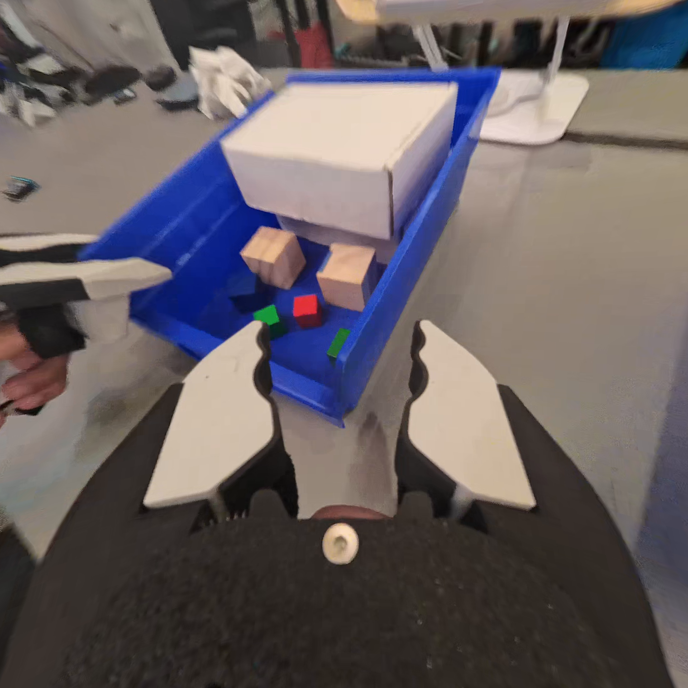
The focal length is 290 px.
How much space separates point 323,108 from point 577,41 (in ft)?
7.641

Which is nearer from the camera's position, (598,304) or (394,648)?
(394,648)

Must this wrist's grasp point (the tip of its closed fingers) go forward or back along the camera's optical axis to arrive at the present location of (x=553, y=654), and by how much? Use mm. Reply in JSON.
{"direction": "back", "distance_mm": 105}

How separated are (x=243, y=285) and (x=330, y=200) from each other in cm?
11.0

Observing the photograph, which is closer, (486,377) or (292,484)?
(486,377)

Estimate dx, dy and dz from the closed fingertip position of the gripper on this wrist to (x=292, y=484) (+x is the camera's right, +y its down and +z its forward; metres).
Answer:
(-0.035, 0.106, 0.054)

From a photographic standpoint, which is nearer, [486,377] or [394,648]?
[394,648]

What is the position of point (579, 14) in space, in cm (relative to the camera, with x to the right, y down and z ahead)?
(19.6, -27.4, 24.0)

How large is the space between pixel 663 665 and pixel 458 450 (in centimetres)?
3.9

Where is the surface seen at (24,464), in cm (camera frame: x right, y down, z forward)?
(-26.7, 10.1, 24.2)

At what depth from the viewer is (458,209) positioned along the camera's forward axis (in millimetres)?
306

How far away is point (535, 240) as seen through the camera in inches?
10.56

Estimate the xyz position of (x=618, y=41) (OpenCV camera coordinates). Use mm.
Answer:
(1310, -1443, 1378)

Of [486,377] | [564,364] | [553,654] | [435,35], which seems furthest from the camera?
[435,35]

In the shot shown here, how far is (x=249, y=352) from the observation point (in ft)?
0.336

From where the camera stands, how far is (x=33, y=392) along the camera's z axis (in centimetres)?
20.1

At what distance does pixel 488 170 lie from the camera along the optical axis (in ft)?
1.083

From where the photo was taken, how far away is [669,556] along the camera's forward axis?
14.9 centimetres

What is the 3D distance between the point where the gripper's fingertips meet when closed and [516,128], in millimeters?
392

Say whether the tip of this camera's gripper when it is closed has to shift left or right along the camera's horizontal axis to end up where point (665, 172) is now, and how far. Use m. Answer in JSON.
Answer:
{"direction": "right", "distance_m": 0.313}

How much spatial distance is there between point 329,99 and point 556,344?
10.42 inches

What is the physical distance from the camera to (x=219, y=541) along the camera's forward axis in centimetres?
4.9

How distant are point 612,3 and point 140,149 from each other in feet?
2.178

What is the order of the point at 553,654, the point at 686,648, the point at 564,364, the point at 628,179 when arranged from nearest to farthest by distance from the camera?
the point at 553,654 → the point at 686,648 → the point at 564,364 → the point at 628,179

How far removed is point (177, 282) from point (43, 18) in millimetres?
1138

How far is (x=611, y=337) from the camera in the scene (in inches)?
8.30

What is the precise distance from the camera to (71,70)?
84.7cm
